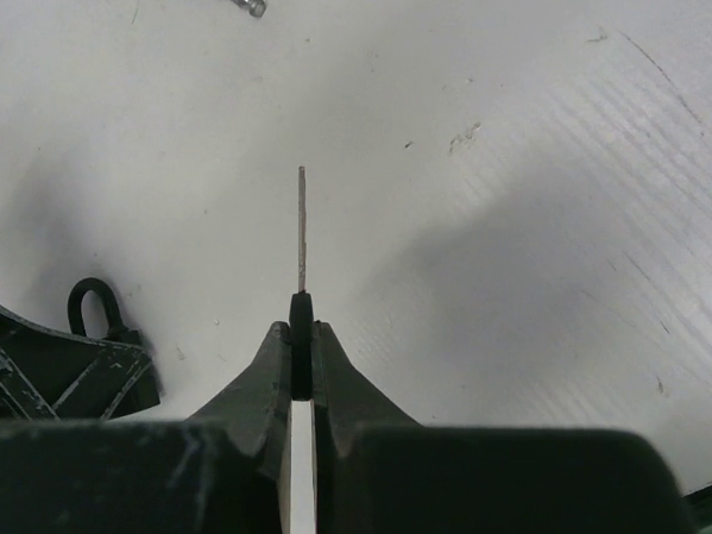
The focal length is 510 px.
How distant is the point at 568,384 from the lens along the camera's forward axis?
0.731 feet

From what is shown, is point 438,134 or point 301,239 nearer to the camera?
point 438,134

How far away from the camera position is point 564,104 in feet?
0.692

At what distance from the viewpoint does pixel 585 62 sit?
0.678ft

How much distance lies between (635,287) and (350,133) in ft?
0.447

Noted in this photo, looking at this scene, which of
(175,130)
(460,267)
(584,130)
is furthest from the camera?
(175,130)

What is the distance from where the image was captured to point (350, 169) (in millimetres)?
242

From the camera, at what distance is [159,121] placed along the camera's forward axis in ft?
0.905

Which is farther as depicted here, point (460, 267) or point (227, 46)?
point (227, 46)

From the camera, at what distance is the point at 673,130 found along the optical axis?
20.0 centimetres

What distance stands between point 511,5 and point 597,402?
167 mm

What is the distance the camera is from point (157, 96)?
10.81 inches

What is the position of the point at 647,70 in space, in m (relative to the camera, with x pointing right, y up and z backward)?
(0.108, 0.074, -0.201)

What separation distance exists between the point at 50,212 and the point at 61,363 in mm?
125

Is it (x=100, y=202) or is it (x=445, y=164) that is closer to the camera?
(x=445, y=164)

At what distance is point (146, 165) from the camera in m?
0.283

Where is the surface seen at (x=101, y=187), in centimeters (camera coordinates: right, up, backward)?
(-15.6, 4.9, -29.7)

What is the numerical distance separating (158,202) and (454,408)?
0.194 meters

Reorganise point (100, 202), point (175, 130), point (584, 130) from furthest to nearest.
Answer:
point (100, 202), point (175, 130), point (584, 130)

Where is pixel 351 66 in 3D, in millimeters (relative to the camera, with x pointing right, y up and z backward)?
(-3, 94, -236)

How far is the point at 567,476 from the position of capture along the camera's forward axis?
0.106 feet

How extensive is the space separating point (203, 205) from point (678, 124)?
21.6 centimetres

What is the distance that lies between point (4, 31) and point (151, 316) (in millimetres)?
214
